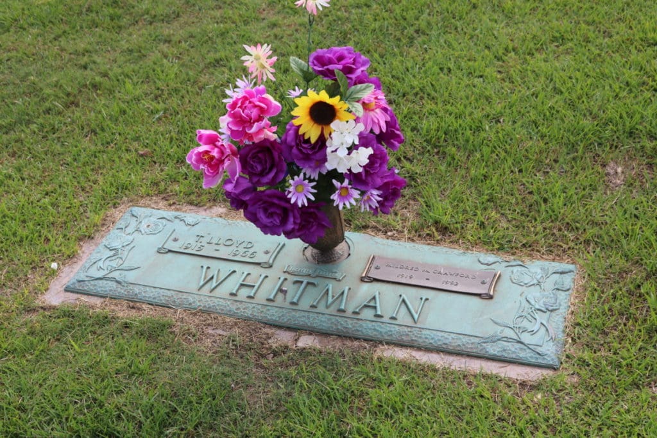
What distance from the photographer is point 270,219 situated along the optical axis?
2.87 metres

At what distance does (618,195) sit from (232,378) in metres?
2.03

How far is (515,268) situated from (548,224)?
1.20ft

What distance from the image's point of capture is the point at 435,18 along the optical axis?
477 cm

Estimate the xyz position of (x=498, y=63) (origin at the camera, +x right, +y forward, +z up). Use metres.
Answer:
(1.03, 4.36, 0.94)

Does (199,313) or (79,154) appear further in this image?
(79,154)

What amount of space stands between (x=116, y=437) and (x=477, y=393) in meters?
1.41

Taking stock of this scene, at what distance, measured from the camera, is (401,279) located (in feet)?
10.6

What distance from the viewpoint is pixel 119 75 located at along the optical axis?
193 inches

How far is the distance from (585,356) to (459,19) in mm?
2694

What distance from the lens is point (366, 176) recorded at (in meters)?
2.91

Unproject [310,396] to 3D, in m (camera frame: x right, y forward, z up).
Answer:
(-0.07, 2.84, -0.70)

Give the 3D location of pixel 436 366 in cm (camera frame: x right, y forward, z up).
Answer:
(44, 290, -59)

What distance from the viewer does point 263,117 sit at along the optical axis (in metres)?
2.82

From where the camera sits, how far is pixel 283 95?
433cm

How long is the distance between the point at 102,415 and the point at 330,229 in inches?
48.4

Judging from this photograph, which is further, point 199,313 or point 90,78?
point 90,78

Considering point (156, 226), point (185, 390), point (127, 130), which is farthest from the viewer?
point (127, 130)

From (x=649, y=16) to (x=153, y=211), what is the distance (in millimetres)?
3192

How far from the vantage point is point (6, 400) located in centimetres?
298

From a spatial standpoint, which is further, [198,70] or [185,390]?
[198,70]

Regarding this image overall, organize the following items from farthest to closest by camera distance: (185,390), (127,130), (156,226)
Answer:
(127,130), (156,226), (185,390)

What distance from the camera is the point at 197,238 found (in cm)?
361
